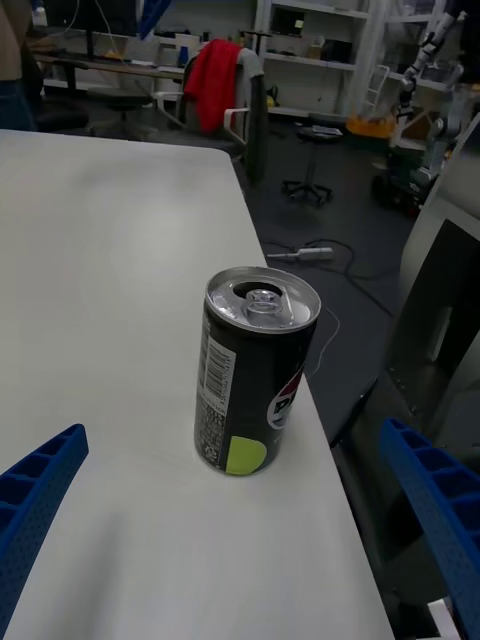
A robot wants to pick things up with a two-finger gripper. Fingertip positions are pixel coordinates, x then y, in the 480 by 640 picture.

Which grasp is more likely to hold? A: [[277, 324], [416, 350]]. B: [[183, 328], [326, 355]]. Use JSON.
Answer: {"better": "B", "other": "finger_hits_object"}

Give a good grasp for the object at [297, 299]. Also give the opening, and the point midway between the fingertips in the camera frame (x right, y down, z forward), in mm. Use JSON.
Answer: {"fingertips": [[180, 332], [328, 359]], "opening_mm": 74, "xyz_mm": [7, 12, 194]}

